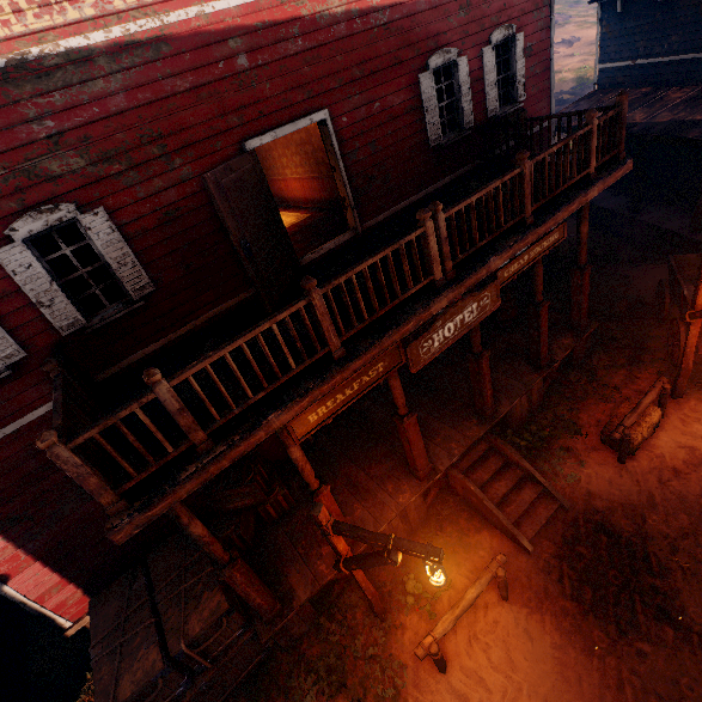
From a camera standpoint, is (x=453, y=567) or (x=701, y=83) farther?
(x=701, y=83)

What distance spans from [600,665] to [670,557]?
211 cm

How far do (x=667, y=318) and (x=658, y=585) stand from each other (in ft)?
24.0

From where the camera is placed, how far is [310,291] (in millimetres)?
4338

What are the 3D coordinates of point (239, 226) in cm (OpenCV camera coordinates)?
(-168, -188, 572)

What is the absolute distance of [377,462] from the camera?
825 centimetres

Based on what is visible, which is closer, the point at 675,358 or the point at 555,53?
the point at 675,358

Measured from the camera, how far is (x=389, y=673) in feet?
20.1

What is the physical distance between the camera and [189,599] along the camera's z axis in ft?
20.1

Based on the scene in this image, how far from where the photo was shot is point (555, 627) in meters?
6.05

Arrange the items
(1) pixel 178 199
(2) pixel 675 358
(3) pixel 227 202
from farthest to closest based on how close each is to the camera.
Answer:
(2) pixel 675 358 > (1) pixel 178 199 > (3) pixel 227 202

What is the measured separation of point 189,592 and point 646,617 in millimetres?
7075

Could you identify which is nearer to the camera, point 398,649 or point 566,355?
point 398,649

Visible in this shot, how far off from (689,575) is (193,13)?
441 inches

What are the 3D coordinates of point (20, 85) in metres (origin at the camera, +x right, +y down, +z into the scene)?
(-4.08, -3.28, 4.60)

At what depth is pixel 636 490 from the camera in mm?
7300

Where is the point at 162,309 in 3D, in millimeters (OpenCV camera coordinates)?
(-3204, -707, 6380)

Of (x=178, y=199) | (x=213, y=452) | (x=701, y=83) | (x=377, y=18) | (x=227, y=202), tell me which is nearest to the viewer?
(x=213, y=452)

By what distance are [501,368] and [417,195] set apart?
456 centimetres

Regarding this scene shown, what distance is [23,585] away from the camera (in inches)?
255

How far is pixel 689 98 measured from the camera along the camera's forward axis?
11.6m

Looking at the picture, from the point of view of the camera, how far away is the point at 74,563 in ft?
22.6

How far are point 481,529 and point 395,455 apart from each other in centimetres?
213
